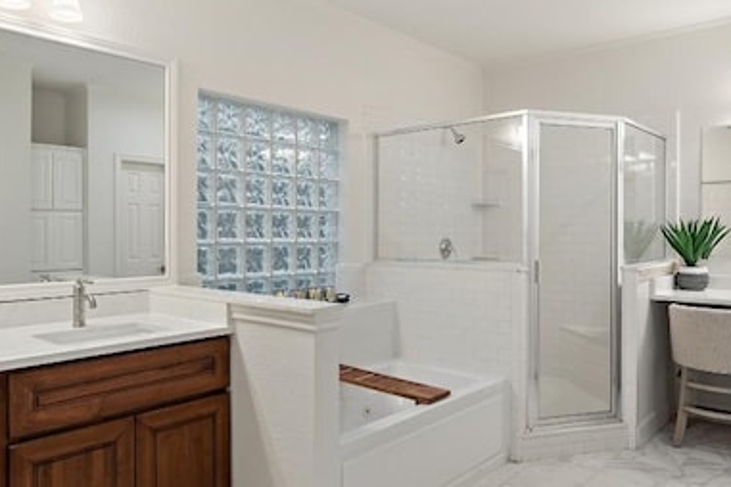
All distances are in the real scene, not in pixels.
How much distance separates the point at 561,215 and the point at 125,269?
2.32 metres

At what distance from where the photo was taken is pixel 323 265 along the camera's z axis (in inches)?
144

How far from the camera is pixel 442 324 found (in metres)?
3.41

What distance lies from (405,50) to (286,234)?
1.60 m

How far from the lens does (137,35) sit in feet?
8.20

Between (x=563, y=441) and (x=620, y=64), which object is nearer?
(x=563, y=441)

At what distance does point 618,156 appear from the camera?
3475 mm

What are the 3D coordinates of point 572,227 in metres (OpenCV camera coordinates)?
(1.17, -0.10, 3.42)

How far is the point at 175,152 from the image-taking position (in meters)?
2.63

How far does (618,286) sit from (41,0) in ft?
10.5

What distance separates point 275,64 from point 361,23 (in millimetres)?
822

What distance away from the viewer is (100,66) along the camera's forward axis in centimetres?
239

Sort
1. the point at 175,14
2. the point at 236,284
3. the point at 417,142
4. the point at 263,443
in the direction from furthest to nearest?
the point at 417,142, the point at 236,284, the point at 175,14, the point at 263,443

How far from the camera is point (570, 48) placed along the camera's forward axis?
14.2 ft

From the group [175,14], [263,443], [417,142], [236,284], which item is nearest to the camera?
[263,443]

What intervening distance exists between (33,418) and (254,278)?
5.49ft

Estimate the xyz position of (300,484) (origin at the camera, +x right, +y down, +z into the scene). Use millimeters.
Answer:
(-225, 815, 1981)

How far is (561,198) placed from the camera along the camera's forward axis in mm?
3354

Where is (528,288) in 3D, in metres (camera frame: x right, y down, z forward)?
(0.85, 0.23, 3.14)

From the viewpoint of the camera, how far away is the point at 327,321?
1.94 meters

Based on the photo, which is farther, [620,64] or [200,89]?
[620,64]

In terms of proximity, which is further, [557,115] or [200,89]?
[557,115]

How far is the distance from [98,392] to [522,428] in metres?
2.17
